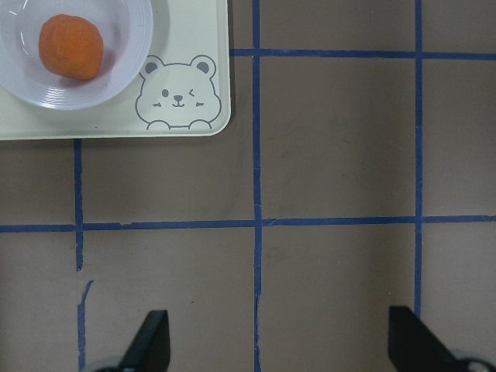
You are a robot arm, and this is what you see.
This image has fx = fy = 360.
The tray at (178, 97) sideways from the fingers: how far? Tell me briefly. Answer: 11.0 centimetres left to line up with the tray at (178, 97).
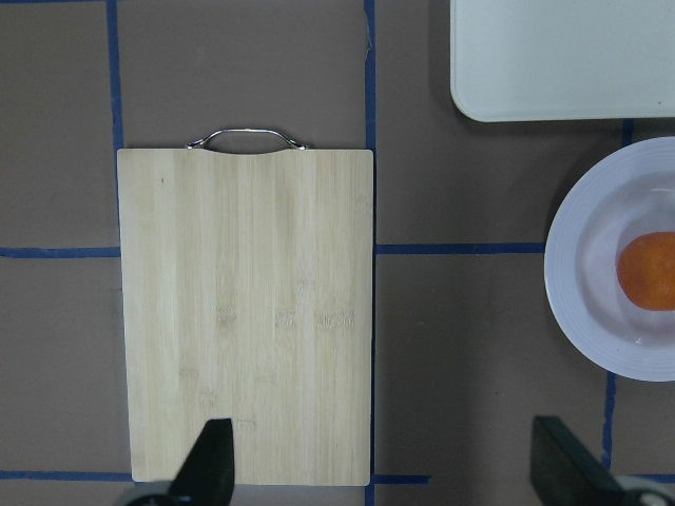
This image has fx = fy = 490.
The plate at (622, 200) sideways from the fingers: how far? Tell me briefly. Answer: 24.5 centimetres right to line up with the plate at (622, 200).
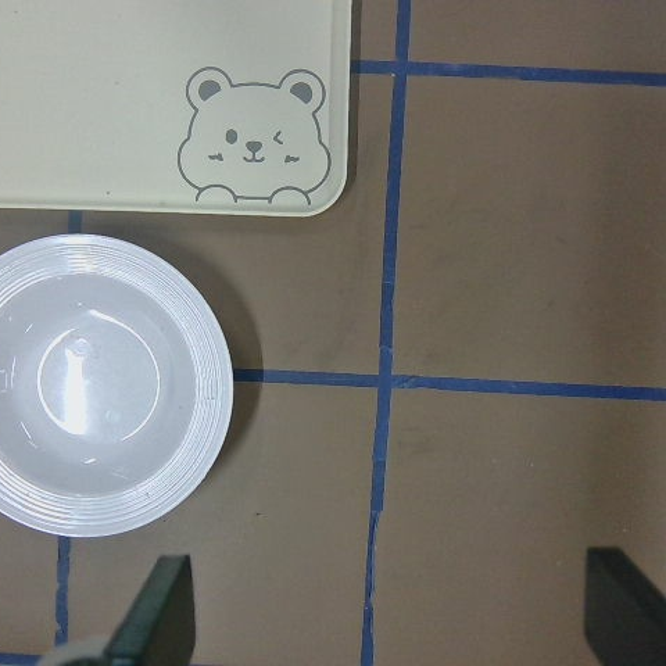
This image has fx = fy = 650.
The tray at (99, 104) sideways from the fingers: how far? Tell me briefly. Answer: 19.5 centimetres left to line up with the tray at (99, 104).
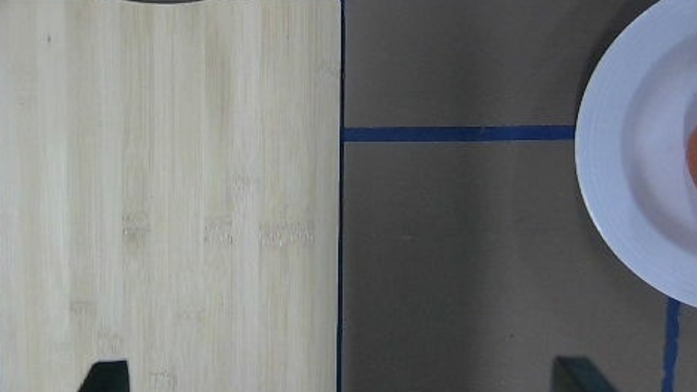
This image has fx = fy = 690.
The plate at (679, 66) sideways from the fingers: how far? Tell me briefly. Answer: 24.9 centimetres right to line up with the plate at (679, 66).
